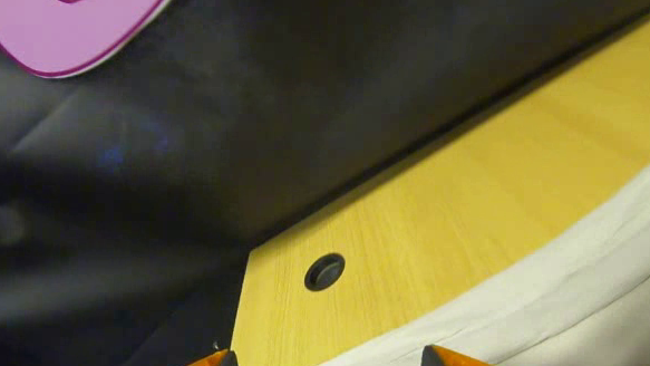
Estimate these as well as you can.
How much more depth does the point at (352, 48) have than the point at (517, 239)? 7.1 inches
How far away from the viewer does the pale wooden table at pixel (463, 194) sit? 14.3 inches
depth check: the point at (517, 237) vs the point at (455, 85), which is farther the point at (455, 85)
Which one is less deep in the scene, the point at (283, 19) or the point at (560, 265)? the point at (560, 265)
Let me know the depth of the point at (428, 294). 11.1 inches
